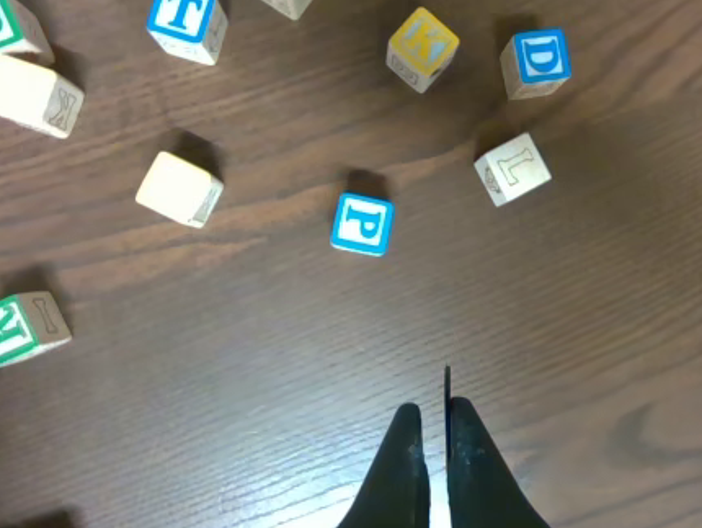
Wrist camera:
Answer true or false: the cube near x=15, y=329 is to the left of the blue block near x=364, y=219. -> true
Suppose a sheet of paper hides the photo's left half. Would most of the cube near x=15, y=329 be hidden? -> yes
